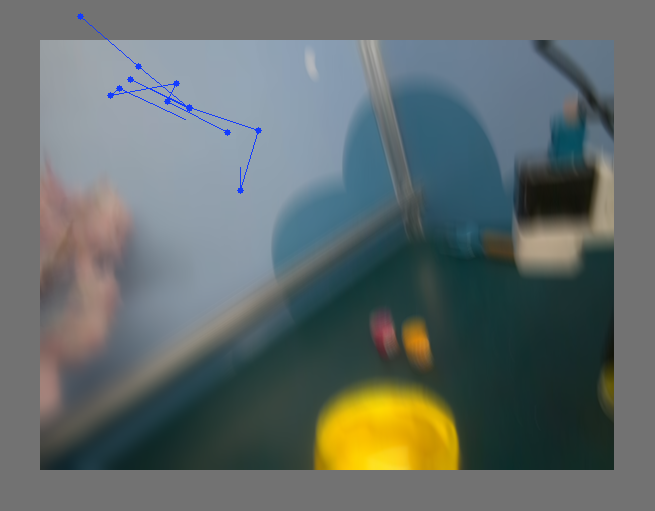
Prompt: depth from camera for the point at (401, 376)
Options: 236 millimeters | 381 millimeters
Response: 381 millimeters

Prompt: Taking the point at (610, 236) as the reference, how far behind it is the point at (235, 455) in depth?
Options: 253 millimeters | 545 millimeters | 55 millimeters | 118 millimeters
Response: 253 millimeters

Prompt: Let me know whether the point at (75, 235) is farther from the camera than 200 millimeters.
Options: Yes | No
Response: Yes

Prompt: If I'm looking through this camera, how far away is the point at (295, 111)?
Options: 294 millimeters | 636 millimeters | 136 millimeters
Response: 636 millimeters

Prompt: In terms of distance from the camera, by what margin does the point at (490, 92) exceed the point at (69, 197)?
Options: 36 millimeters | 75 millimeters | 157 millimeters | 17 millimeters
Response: 157 millimeters

